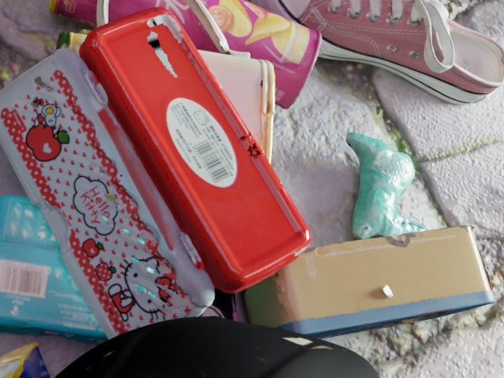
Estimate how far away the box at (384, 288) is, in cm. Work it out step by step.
Edge pixels: (244, 307), (483, 263)
Actual size ~ 17.8 cm
Apparent size = sqrt((483 - 244)**2 + (307 - 263)**2) = 243 px
Focal length ~ 790 px
Depth = focal length * actual size / apparent size = 790 * 17.8 / 243 = 57.9 cm
